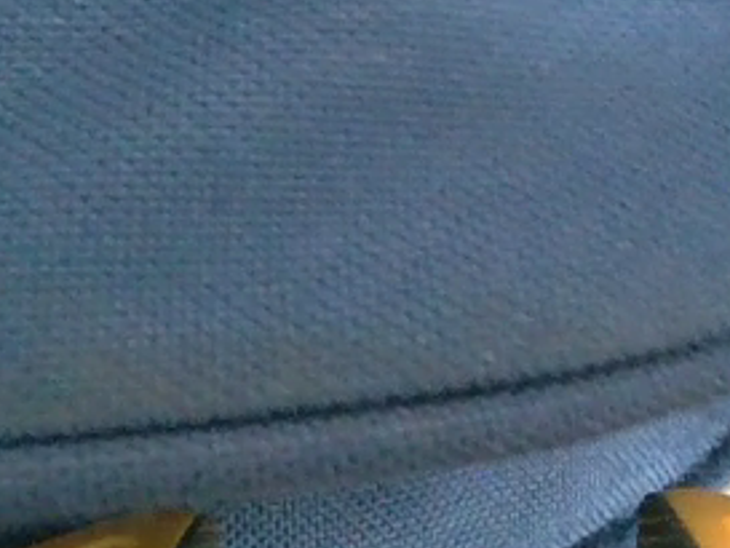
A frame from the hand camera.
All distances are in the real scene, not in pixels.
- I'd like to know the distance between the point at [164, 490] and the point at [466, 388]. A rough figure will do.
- 2 cm.
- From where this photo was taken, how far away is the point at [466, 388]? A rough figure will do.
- 7 cm.
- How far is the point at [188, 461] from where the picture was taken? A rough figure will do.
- 6 cm.
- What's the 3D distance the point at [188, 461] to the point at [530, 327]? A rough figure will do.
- 2 cm.
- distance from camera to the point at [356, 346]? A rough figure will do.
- 6 cm.
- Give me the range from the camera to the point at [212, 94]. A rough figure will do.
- 6 cm.
